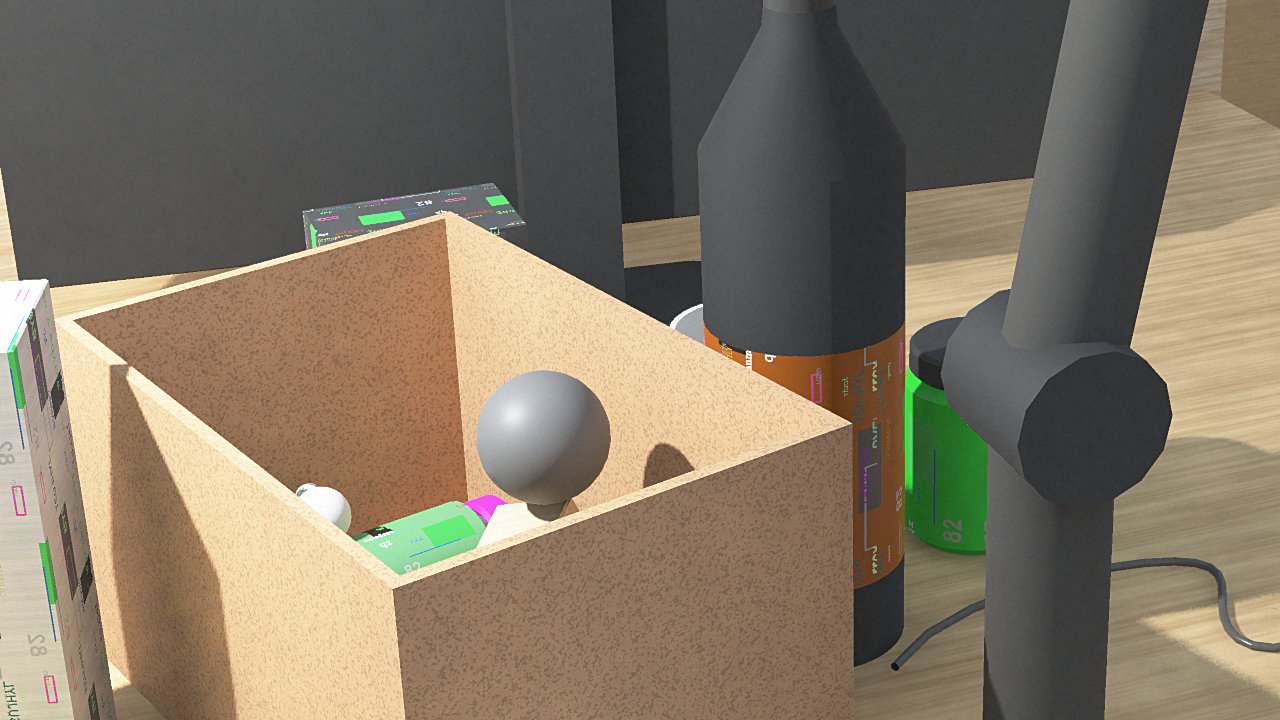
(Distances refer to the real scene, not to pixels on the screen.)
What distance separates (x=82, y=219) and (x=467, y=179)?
8.43 inches

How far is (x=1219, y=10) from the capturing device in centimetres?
175.8

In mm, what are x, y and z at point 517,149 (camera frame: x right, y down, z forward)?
(-69, -118, 1330)

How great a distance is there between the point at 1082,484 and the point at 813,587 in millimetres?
127

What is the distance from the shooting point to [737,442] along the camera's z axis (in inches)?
37.88

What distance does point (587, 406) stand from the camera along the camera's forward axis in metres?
0.964

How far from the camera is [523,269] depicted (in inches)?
42.23

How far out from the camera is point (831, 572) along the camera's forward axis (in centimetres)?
92.3

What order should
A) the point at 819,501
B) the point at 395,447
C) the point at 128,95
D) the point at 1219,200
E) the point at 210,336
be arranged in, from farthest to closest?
the point at 1219,200 > the point at 128,95 > the point at 395,447 > the point at 210,336 > the point at 819,501

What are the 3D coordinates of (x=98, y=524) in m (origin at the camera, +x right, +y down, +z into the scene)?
(-0.240, 0.073, 1.054)

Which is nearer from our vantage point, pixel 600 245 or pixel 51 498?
pixel 51 498

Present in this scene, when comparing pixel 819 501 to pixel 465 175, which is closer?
pixel 819 501

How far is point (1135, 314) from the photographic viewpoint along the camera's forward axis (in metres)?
0.838

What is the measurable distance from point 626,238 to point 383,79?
0.287 m

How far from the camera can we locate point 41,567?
3.044 feet

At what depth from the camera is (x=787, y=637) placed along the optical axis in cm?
92.0

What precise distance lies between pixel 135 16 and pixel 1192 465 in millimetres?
606
